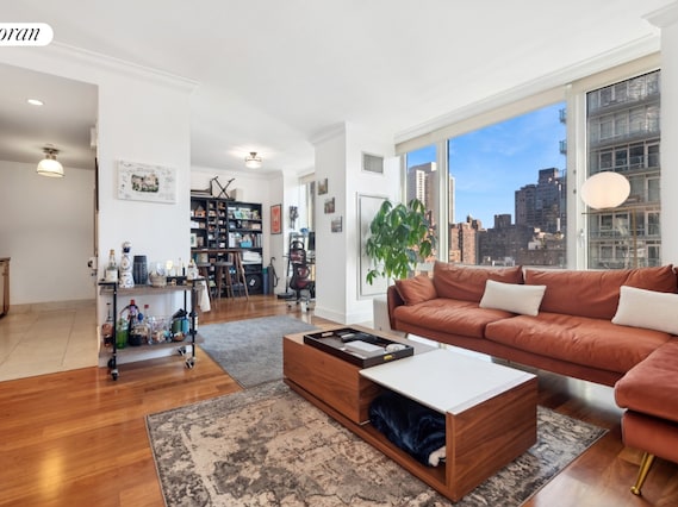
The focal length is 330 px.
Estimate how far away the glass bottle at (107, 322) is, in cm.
274.2
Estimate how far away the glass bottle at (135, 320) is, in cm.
279.9
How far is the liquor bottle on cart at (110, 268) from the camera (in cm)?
272.8
